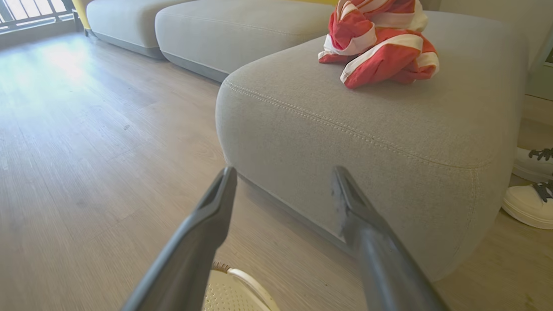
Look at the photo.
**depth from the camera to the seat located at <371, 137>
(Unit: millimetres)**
I'd estimate 345 mm.

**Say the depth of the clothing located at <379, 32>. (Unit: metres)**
Depth: 0.404 m.

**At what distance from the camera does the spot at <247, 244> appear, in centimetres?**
Its depth is about 61.0 cm.

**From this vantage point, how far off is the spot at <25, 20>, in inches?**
Roughly 96.6 in.

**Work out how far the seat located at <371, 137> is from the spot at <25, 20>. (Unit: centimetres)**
371.5 cm or so.

